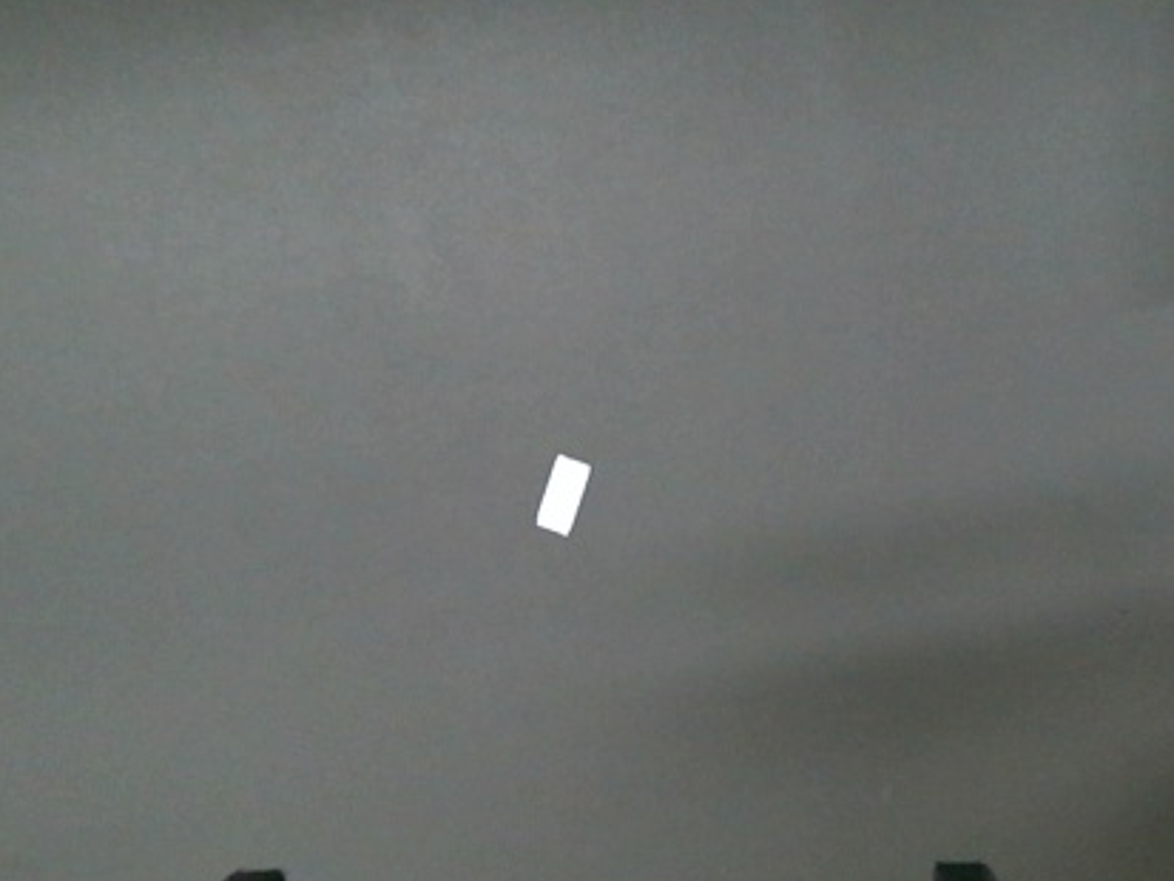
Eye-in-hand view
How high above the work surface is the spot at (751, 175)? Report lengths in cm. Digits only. 0.0
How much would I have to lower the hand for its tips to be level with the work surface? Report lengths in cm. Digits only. 39.1
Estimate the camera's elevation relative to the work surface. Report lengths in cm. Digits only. 54.2
